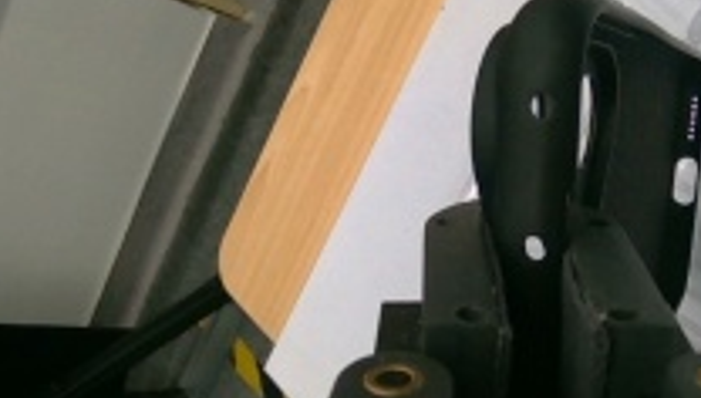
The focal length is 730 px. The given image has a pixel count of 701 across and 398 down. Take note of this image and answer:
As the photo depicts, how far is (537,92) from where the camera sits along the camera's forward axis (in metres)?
0.087

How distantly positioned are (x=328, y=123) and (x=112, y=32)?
3.410 ft

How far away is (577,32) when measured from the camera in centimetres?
9.0

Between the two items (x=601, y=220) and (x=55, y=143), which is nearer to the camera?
(x=601, y=220)

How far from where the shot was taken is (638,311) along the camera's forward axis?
7.6cm

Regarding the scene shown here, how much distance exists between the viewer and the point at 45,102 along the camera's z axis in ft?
4.327

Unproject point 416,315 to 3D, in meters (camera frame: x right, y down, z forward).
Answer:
(0.009, 0.015, 0.094)

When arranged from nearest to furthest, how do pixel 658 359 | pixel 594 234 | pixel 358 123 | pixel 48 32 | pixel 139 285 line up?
pixel 658 359, pixel 594 234, pixel 358 123, pixel 48 32, pixel 139 285

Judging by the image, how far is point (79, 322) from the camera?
5.217 feet

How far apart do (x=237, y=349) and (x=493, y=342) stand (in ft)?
4.531

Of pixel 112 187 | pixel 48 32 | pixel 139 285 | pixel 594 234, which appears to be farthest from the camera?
pixel 139 285

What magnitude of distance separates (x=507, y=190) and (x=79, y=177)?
56.42 inches

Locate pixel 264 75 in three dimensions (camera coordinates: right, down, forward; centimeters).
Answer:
(-15.8, -23.3, 143.2)

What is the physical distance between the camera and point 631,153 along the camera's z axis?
171mm

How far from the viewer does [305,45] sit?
1.369 metres

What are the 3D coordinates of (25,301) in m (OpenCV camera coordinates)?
(-0.618, 0.199, 1.485)

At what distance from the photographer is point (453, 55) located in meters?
0.332

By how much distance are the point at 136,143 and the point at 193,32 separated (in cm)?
24.0

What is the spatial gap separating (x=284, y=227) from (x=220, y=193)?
1093 mm

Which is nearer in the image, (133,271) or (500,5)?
(500,5)

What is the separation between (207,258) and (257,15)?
48.6 cm

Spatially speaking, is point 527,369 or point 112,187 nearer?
point 527,369

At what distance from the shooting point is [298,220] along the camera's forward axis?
0.409 m
